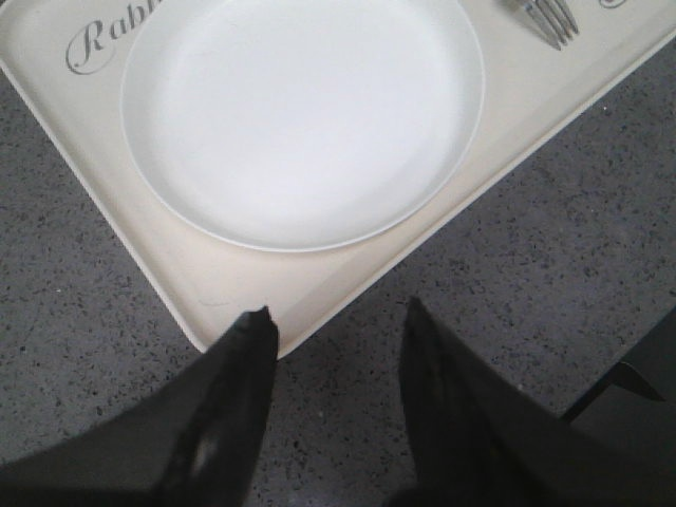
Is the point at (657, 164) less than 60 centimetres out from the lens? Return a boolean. true
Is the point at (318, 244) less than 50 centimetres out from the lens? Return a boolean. true
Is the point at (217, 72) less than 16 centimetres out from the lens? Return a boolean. false
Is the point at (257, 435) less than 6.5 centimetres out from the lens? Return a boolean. false
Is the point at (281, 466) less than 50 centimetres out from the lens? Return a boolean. true
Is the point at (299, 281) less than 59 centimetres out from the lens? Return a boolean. true
